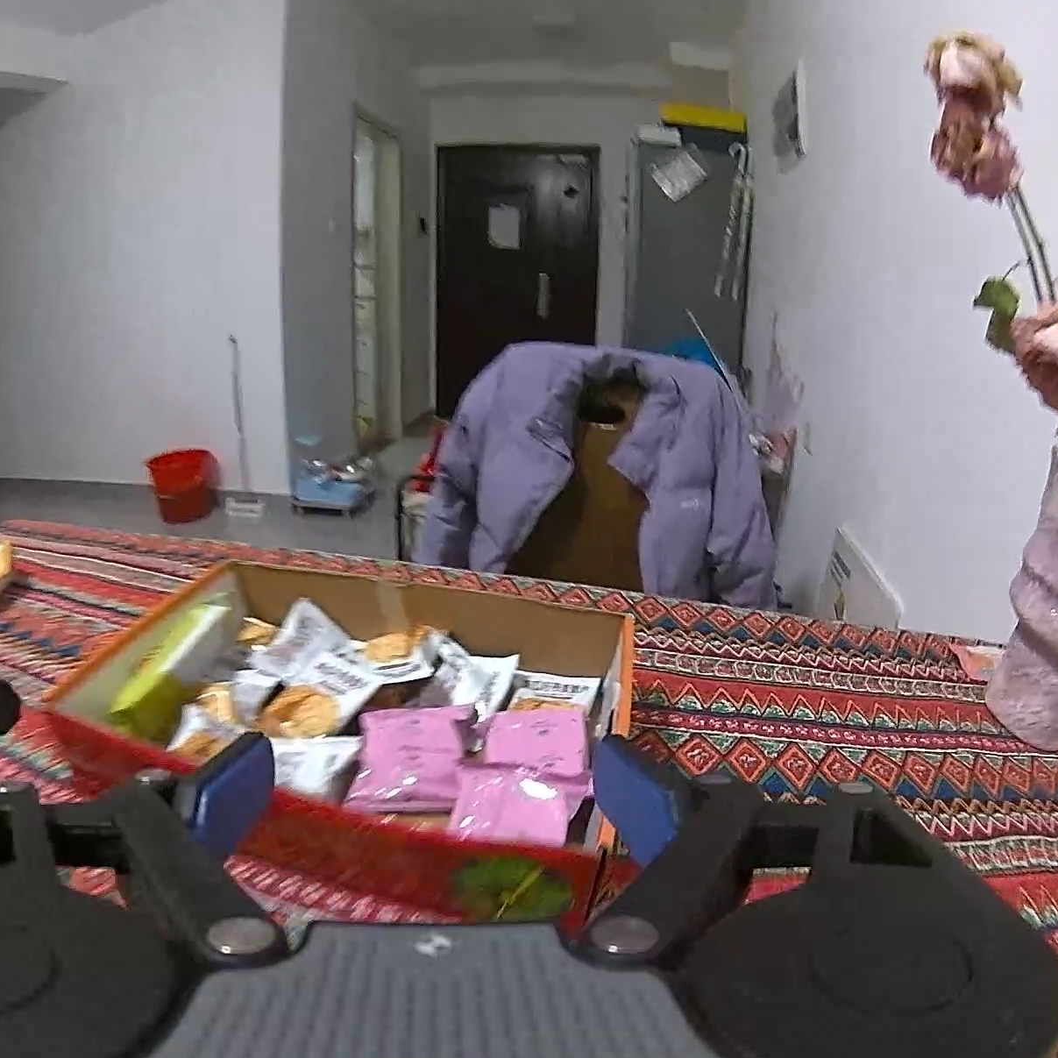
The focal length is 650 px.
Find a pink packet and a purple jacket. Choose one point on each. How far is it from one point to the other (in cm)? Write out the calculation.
Pink packet: at (412, 751), depth ≈ 38.2 cm
Purple jacket: at (504, 458), depth ≈ 119.6 cm
Difference across the image ≈ 36.9 cm
Depth difference = 119.6 − 38.2 = 81.4 cm
Distance = √(difference across the image² + depth difference²) = √(36.9² + 81.4²) = 89.4 cm
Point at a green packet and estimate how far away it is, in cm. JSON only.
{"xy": [149, 703], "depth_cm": 38.7}
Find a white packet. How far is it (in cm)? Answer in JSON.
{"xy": [304, 636], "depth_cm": 48.5}
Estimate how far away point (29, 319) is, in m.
2.867
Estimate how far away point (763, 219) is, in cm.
202.8
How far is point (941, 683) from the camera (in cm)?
46.3
